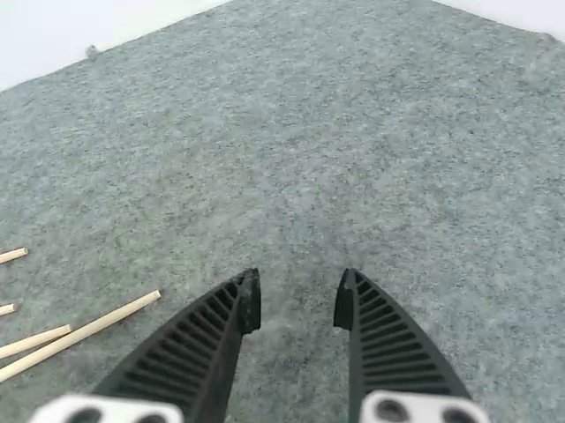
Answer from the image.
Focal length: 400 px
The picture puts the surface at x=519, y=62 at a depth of 315 millimeters.
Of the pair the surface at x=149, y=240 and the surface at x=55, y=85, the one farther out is the surface at x=55, y=85.
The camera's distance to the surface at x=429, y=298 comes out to 200 millimeters.
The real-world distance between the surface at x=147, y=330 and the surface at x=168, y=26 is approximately 344 millimeters.
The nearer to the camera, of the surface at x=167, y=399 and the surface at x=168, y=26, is the surface at x=167, y=399.
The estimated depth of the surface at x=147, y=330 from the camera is 205 millimeters.
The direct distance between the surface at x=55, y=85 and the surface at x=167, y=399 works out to 389 millimeters.
